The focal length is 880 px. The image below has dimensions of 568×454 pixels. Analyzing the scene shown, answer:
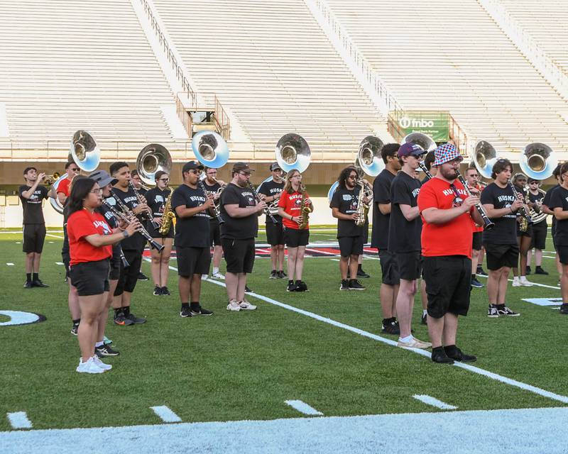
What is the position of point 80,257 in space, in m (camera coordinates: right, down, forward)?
(-1.49, 0.23, 6.48)

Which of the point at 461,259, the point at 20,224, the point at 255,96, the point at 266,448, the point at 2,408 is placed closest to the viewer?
the point at 266,448

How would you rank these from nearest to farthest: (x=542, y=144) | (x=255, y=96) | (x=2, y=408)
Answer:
(x=2, y=408) → (x=542, y=144) → (x=255, y=96)

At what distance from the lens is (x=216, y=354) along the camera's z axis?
7.25 meters

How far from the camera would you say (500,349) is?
7406 mm

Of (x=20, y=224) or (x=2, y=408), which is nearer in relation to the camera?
(x=2, y=408)

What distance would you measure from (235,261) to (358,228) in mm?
2711

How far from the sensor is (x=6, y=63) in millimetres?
33250

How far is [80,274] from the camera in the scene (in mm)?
6469

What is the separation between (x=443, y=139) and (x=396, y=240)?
24.1m

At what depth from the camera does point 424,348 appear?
7.41m

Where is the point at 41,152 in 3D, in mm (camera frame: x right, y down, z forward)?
(-7548, -2310, 27531)

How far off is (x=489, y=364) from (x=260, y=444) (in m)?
2.69

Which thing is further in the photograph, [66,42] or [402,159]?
[66,42]

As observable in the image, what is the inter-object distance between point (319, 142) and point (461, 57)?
1090cm

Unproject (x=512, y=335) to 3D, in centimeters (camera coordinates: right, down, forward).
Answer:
(208, 99, 807)

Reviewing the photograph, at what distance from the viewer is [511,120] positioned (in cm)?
3456

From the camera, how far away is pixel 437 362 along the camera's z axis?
22.4 feet

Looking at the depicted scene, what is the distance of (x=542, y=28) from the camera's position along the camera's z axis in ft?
137

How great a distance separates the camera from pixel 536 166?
1709 centimetres

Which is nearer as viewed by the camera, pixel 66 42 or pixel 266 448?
pixel 266 448

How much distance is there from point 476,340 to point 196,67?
28.5 meters

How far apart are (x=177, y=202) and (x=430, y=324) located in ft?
11.2
